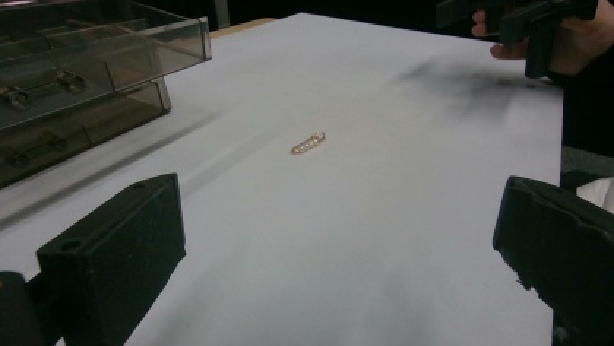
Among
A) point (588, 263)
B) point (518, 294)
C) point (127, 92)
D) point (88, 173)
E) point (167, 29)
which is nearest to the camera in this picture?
point (588, 263)

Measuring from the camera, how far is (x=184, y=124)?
30.1 cm

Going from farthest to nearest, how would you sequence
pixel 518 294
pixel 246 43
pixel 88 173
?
pixel 246 43 → pixel 88 173 → pixel 518 294

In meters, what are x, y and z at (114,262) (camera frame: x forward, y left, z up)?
(0.062, 0.038, -0.018)

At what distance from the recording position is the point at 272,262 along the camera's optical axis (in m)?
0.18

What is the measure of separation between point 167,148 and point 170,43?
9.2cm

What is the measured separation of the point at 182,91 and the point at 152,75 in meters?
0.16

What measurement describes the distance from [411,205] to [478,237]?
0.149 feet

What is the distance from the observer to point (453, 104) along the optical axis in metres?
0.35

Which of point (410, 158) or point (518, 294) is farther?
point (410, 158)

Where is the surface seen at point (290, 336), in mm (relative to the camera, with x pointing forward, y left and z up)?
(146, 8, -76)

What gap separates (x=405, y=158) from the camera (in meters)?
0.26

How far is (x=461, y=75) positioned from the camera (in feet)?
1.37

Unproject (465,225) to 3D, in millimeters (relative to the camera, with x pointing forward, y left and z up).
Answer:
(204, -103, -34)

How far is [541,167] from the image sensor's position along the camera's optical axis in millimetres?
257

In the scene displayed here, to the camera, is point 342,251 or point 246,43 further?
point 246,43

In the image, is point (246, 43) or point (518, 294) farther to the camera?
point (246, 43)

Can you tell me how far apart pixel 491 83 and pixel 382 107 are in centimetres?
16.7

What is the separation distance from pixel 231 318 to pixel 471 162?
218 millimetres

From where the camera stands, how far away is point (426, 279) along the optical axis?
0.563 feet

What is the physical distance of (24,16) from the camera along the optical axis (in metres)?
0.29

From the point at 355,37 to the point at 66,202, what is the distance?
0.49 meters

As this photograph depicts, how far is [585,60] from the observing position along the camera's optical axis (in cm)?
34.5
